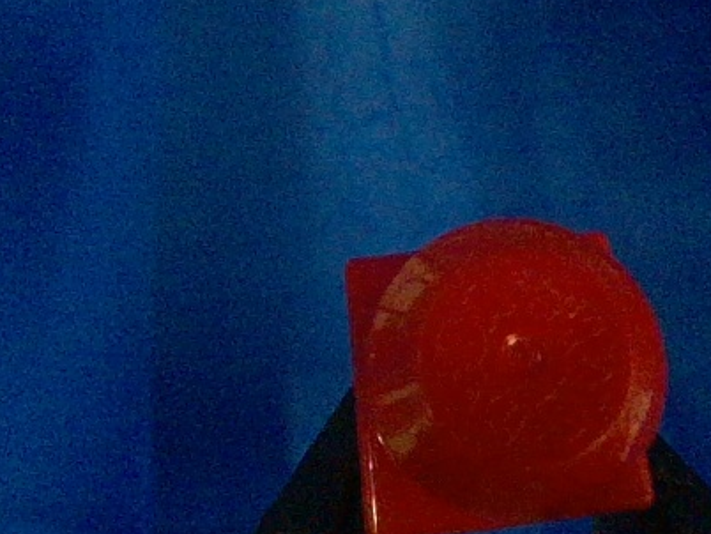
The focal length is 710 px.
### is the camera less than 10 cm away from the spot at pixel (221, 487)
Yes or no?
no

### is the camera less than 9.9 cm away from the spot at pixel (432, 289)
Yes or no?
yes

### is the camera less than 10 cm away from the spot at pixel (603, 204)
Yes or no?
no

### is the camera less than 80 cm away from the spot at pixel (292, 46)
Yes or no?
yes

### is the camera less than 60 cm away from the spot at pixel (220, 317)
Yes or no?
yes

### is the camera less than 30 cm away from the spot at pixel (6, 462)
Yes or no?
yes

